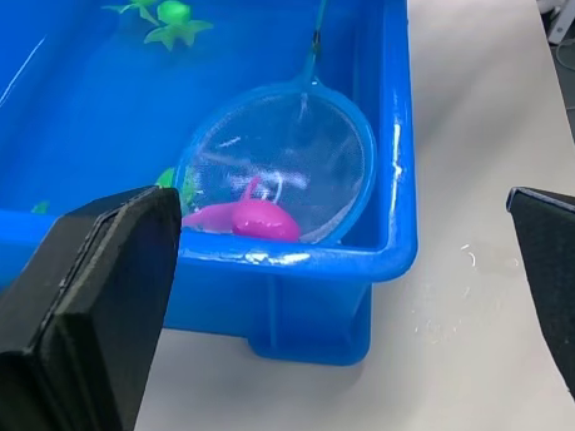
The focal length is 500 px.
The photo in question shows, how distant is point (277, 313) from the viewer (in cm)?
16.9

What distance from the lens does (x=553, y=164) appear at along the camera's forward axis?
27.1cm

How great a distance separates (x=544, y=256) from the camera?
8.5 cm

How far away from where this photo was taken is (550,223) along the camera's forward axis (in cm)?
8.3

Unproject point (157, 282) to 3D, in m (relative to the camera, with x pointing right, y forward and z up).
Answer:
(-0.022, 0.083, -0.011)

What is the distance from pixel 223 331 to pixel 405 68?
0.405ft

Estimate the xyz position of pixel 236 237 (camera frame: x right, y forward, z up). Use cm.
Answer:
(-1.5, 14.1, -0.6)

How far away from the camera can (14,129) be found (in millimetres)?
242

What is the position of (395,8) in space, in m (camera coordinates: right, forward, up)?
(0.045, 0.206, 0.087)

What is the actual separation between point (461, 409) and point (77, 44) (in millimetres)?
269

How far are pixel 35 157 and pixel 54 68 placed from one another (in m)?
0.06

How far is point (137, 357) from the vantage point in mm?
73

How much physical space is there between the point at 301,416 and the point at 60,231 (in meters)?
0.15

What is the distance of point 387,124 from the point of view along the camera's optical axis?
168 millimetres

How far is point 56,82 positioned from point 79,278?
0.774ft

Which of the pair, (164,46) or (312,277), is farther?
(164,46)

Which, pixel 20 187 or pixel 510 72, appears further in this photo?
pixel 510 72

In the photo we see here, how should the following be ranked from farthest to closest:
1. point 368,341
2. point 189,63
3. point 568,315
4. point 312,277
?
1. point 189,63
2. point 368,341
3. point 312,277
4. point 568,315

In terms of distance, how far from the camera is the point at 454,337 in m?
0.21

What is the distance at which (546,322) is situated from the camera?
8.5cm

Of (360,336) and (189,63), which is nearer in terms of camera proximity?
(360,336)

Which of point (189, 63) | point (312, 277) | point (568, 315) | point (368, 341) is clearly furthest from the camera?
point (189, 63)
